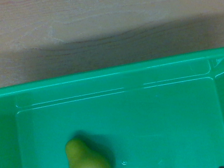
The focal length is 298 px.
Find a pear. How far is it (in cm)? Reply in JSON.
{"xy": [87, 163], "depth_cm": 44.2}
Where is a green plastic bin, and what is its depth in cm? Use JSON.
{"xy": [122, 74], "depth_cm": 38.5}
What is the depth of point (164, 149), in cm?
49.5
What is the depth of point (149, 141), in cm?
49.8
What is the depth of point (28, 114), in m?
0.518
